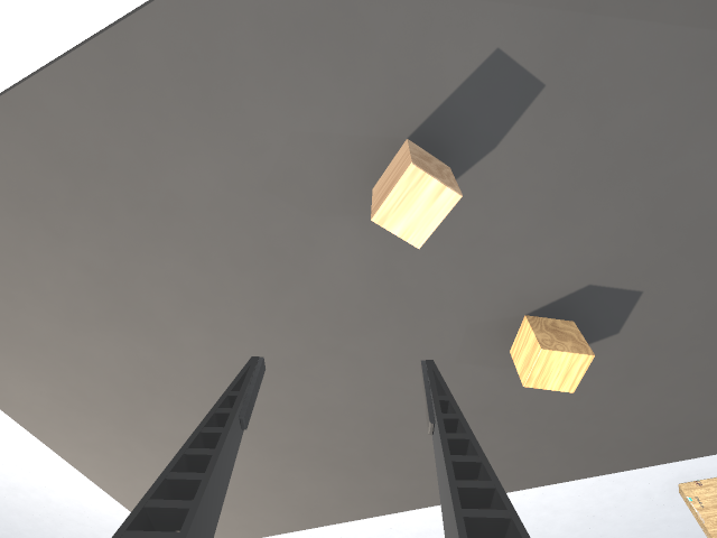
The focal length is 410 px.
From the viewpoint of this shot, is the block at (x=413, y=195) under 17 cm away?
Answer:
no
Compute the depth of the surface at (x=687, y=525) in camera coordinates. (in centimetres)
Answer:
193.4 cm
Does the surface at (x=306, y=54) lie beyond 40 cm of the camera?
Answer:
no
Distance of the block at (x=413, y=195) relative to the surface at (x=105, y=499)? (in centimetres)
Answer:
258.8 cm
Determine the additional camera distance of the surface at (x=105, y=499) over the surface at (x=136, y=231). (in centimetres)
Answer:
177.4 cm
